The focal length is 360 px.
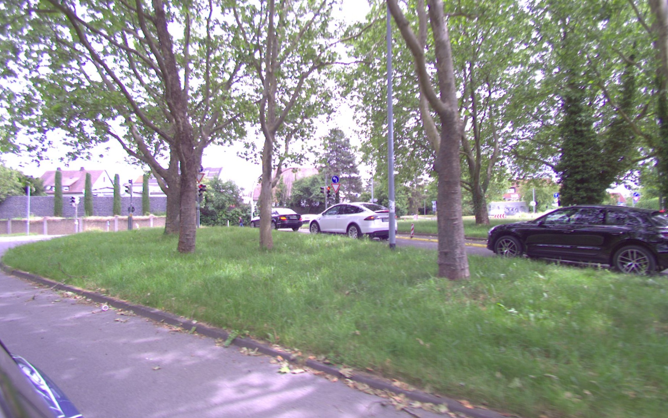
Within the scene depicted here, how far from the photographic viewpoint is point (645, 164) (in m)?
29.1

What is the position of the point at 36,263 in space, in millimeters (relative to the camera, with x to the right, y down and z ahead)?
(-6796, 1208, 8168)

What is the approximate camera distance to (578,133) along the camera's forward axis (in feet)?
71.5

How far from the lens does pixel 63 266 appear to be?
303 inches

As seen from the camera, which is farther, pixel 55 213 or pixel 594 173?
pixel 55 213

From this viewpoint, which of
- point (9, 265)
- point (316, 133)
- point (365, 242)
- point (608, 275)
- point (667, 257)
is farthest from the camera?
point (316, 133)

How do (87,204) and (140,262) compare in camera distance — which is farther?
(87,204)

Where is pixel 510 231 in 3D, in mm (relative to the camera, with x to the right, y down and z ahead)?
(5104, 619, 10453)

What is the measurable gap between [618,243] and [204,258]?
10.0 meters

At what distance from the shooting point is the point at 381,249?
33.9ft

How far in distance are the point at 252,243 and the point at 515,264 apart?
8611 mm

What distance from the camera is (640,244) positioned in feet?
26.1

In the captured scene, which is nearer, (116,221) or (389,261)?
(389,261)

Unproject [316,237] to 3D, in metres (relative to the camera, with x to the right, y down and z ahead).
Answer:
(-0.68, 1.06, 13.56)

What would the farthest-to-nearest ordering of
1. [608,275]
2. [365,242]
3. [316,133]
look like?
[316,133] → [365,242] → [608,275]

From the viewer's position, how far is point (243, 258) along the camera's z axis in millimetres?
9765

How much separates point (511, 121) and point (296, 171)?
24731 millimetres

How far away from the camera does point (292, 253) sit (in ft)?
35.0

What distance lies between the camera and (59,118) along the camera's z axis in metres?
10.9

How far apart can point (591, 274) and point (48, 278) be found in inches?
423

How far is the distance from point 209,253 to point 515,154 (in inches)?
1134

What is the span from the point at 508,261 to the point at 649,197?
7130 cm

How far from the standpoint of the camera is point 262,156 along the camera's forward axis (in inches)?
519
